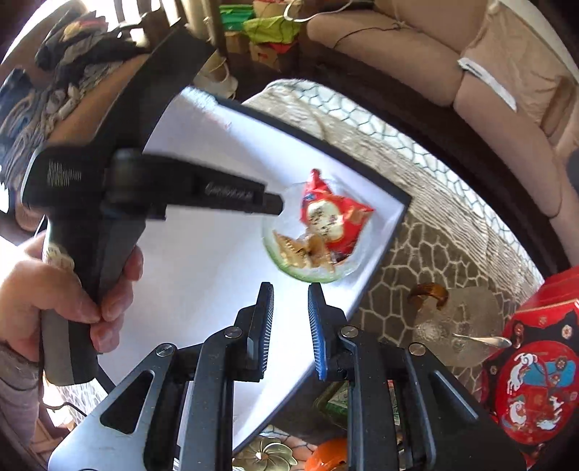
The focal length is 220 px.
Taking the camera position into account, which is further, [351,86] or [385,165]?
[351,86]

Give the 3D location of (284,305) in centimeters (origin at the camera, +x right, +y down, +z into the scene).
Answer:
(-0.4, 7.9, 23.7)

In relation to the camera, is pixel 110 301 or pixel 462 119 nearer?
pixel 110 301

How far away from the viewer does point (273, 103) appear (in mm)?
339

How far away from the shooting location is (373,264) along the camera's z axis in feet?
0.49

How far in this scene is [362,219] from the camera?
0.17 meters

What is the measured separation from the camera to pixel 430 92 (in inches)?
20.69

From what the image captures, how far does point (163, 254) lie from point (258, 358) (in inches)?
9.53

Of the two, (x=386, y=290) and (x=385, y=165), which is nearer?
(x=386, y=290)

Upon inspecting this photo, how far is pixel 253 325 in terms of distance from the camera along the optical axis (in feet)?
0.27

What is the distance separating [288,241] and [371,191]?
0.08m

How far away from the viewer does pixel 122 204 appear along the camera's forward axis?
0.06 m

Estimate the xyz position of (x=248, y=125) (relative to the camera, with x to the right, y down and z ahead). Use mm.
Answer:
(-41, -110, 208)

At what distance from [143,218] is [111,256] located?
25 mm

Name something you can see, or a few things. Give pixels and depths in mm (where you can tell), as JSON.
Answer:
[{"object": "patterned cloth", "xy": [416, 246], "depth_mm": 261}, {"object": "red octagonal tin", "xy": [536, 370]}, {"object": "red snack packet", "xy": [337, 221], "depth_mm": 181}, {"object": "spoon", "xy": [492, 341]}]

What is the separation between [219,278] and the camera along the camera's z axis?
0.25 m

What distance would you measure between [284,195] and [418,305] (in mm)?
212

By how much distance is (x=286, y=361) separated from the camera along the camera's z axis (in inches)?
8.48
